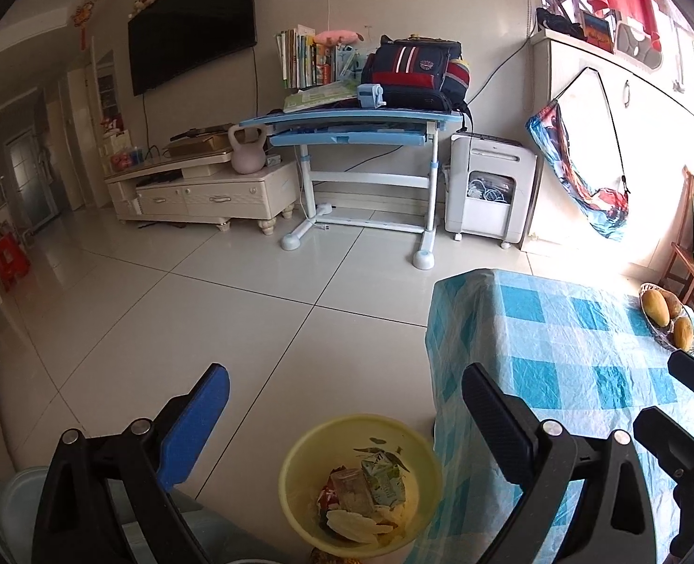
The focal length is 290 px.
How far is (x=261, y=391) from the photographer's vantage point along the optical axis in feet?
2.31

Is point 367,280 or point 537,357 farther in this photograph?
point 367,280

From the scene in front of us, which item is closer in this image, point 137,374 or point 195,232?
point 137,374

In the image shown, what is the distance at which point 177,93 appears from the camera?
1393 mm

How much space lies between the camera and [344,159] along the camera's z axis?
1.39 metres

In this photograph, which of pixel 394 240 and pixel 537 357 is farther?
pixel 394 240

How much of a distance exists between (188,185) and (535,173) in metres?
1.67

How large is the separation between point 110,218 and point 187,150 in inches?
58.96

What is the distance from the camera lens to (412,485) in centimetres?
40.0

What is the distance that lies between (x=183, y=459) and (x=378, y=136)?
0.94 meters

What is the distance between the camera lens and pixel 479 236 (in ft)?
4.18

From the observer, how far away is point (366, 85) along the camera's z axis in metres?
0.74

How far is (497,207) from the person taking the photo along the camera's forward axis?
1069 millimetres

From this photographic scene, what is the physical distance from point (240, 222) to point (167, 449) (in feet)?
5.22

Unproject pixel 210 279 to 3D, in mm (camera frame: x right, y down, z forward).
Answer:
(-573, -11, 1124)

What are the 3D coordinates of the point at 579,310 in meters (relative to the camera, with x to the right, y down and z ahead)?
(0.302, 0.036, 0.286)

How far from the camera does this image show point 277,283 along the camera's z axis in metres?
1.07

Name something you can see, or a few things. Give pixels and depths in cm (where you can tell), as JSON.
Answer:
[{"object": "yellow bin", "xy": [299, 469], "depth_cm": 35.7}, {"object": "blue desk", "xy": [355, 125], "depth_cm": 91.1}, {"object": "grey-blue seat", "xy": [11, 497]}, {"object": "drink carton", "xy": [386, 478], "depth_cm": 42.2}]
